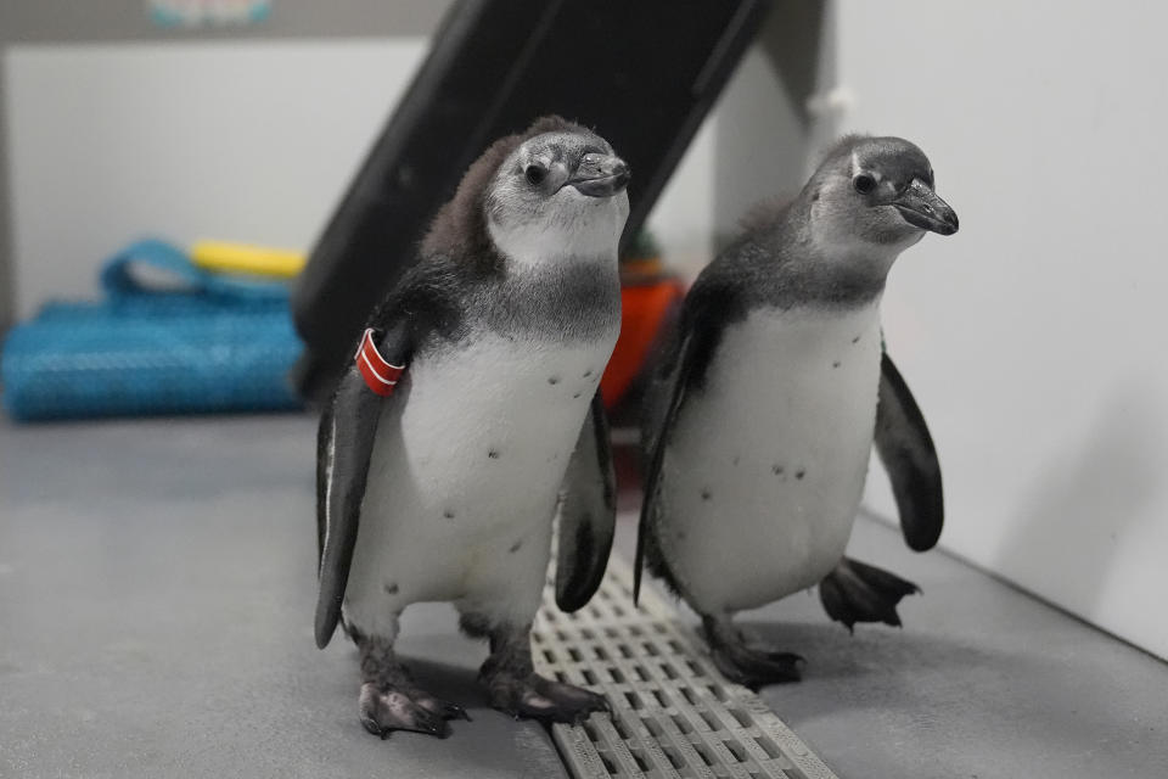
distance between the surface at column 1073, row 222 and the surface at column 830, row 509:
0.32 m
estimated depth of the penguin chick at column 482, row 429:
1.18 m
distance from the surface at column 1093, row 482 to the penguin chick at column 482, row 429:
0.52 m
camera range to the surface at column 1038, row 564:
1.49 m
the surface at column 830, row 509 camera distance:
1.32 m
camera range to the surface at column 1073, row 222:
1.43 m
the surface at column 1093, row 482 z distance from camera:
1.41 m
